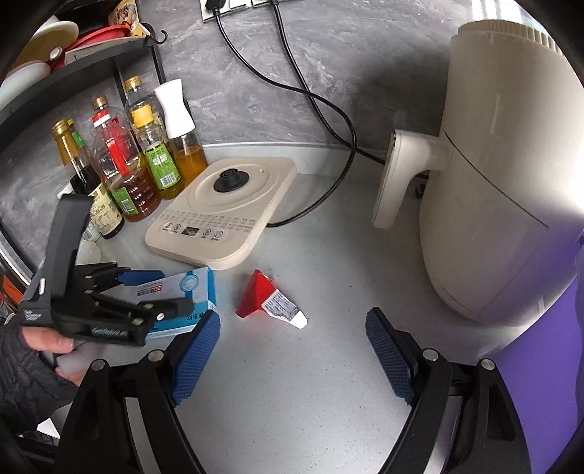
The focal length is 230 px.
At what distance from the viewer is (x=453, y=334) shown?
164 mm

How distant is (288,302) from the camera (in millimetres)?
201

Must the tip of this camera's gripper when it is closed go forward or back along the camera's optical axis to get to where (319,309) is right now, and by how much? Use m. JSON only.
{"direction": "forward", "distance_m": 0.076}

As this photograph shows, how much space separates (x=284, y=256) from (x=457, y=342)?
0.21 m

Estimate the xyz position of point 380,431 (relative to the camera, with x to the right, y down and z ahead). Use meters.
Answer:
(0.069, 0.143, 0.122)

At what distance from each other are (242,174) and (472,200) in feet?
0.99

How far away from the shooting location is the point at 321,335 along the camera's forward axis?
187 millimetres

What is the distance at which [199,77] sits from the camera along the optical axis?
0.28 metres

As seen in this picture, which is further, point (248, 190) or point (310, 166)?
point (310, 166)

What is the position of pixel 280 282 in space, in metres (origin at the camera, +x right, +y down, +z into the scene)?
(-0.012, 0.034, 0.230)

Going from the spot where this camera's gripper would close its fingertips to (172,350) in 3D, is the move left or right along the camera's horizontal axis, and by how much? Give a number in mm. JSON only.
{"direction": "left", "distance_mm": 49}

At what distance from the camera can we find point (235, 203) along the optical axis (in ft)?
0.93

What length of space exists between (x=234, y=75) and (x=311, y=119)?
149 mm

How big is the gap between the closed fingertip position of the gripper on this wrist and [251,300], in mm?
72

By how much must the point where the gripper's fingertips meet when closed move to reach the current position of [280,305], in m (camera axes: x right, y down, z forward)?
(-0.012, 0.013, 0.064)

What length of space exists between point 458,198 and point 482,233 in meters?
0.04

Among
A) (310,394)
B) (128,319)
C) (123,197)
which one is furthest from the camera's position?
(123,197)

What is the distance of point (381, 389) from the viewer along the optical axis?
0.15m

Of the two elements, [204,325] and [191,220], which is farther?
[191,220]

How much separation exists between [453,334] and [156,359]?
0.23 meters

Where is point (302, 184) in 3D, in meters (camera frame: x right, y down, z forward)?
(0.015, -0.104, 0.346)

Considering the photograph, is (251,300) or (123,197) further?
(123,197)

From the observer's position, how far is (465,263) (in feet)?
0.47

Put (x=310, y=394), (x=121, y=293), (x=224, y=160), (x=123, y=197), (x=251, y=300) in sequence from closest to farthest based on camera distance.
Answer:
(x=310, y=394)
(x=251, y=300)
(x=121, y=293)
(x=123, y=197)
(x=224, y=160)

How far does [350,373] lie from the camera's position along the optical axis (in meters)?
0.16

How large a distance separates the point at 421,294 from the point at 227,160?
375 mm

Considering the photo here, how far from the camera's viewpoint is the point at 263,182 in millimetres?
310
